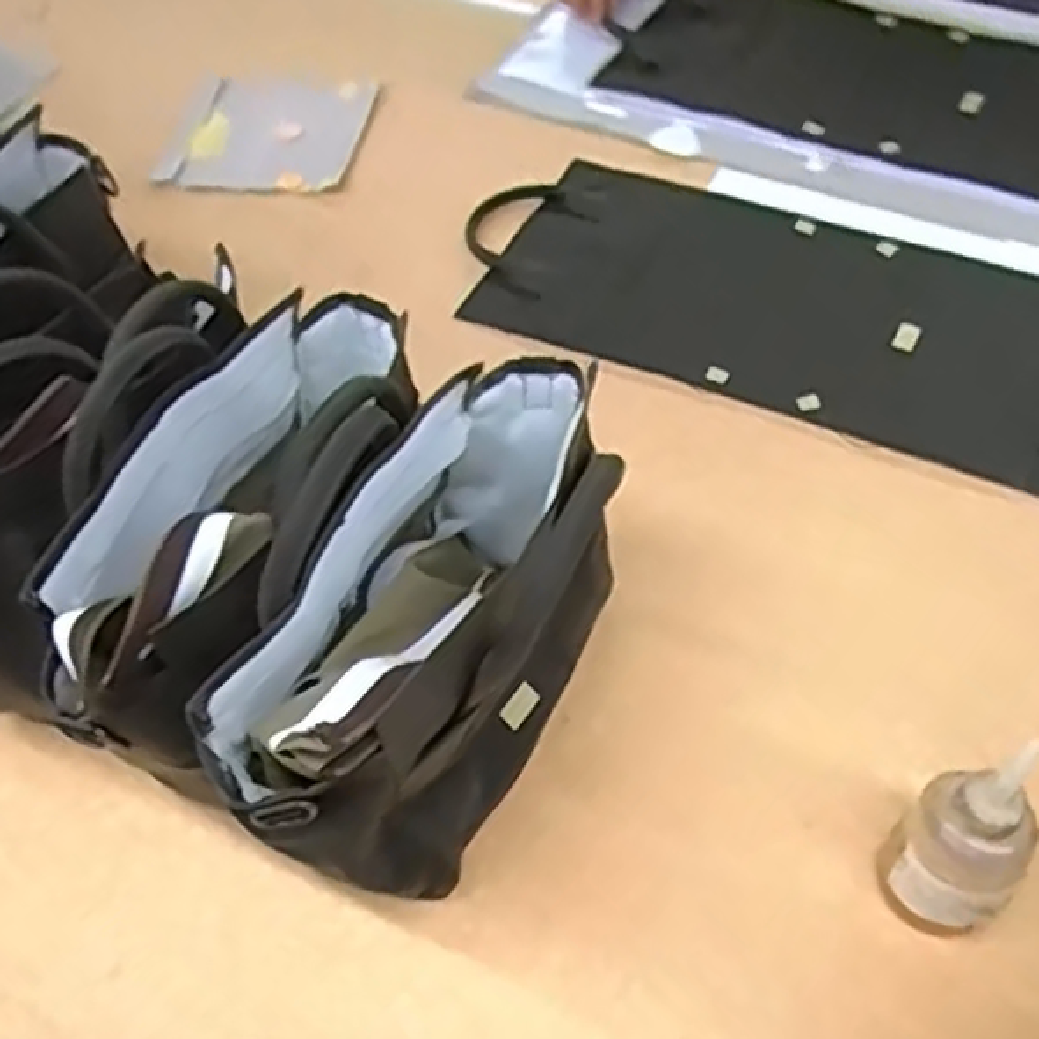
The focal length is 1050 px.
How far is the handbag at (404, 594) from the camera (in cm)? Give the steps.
Edges: (574, 362), (287, 857)
Physical size ~ 30.8 cm
Size in the image = sqrt((574 - 287)**2 + (857 - 362)**2) = 572 px
Distance = focal length * physical size / size in the image = 1050 * 30.8 / 572 = 56.5 cm
